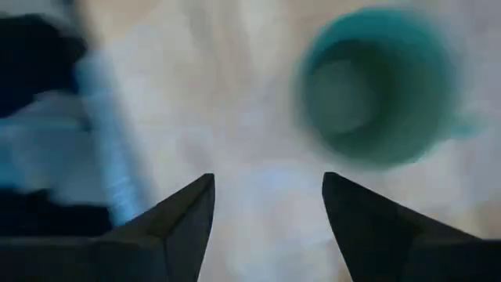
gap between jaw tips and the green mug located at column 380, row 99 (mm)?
164mm.

